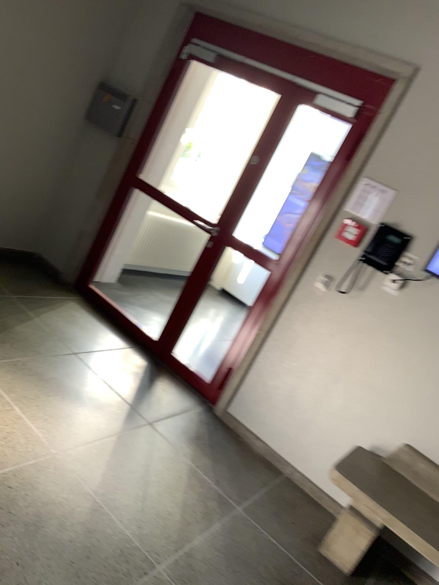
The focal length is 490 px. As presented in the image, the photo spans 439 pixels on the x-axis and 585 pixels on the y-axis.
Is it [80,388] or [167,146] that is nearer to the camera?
[80,388]

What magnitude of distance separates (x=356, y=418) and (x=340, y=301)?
691 millimetres

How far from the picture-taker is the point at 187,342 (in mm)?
4453

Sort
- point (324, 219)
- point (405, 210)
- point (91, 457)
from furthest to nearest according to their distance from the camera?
point (324, 219)
point (405, 210)
point (91, 457)

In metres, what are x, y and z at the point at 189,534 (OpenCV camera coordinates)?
(-0.14, 1.09, 2.18)

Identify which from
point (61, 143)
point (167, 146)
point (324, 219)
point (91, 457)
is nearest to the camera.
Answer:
point (91, 457)

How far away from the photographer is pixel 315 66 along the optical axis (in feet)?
10.3

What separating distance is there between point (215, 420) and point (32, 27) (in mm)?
2915

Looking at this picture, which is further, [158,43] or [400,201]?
[158,43]

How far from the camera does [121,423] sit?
270cm

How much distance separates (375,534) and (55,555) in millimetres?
1650

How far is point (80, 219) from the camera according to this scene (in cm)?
418

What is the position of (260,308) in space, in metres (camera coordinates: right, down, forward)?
(0.27, 0.12, 3.28)

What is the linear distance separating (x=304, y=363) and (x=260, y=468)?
69cm

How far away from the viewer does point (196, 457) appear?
9.05 feet

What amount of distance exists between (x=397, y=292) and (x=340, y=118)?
3.72 ft

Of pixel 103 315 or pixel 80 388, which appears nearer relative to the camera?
pixel 80 388

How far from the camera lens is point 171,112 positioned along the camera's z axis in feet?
13.7

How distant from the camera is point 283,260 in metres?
3.17

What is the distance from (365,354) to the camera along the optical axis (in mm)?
2865

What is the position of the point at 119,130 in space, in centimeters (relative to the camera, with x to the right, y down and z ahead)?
(-81, -128, 388)

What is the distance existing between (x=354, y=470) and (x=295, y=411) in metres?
0.66

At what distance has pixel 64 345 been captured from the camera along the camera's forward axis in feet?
10.4
